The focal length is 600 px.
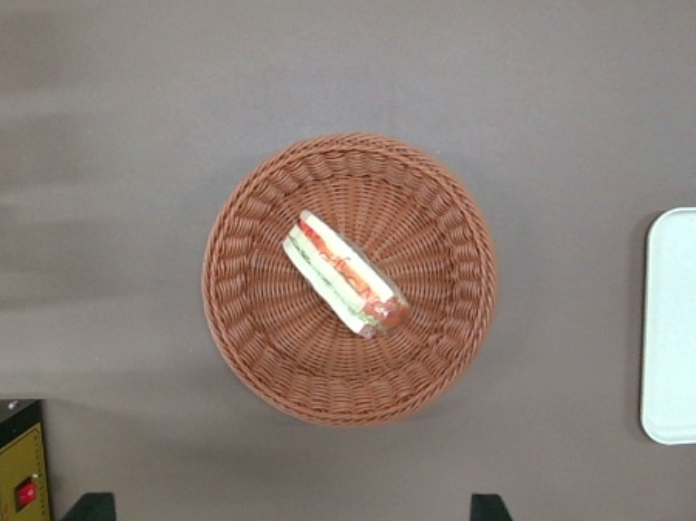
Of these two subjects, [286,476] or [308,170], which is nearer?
[308,170]

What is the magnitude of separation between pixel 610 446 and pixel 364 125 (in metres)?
0.434

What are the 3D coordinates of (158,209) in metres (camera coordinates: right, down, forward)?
(-0.192, -0.051, 0.612)

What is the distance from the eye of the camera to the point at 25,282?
61.3 centimetres

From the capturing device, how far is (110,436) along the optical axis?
62.7cm

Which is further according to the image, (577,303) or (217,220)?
(577,303)

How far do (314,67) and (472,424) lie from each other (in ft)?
1.327

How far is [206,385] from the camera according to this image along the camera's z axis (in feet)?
2.056

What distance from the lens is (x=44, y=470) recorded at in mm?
617

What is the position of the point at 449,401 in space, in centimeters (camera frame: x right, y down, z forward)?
(10.9, 15.2, 63.6)

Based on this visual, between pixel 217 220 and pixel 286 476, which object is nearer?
pixel 217 220

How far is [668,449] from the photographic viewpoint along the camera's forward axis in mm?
646

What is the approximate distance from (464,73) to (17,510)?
616mm

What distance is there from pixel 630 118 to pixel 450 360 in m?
0.305

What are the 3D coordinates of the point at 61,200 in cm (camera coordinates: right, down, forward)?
(-28.9, -6.0, 60.7)

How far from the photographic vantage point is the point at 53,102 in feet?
1.967

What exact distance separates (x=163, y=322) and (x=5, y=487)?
0.698ft

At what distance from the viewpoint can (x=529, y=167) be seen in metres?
0.621

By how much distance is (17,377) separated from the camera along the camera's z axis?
619mm

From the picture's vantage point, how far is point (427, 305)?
0.609m

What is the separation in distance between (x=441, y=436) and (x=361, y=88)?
1.221 feet
